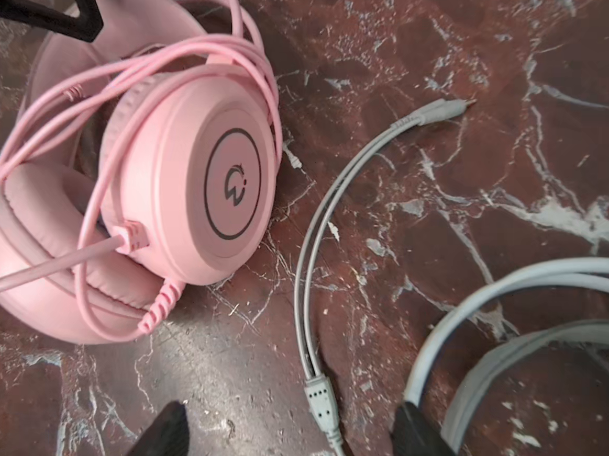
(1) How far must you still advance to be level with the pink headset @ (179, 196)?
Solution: Looks like 6.9 cm.
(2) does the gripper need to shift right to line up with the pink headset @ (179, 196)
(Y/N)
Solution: N.
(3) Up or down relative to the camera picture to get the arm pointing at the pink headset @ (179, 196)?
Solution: Up in the wrist-cam view.
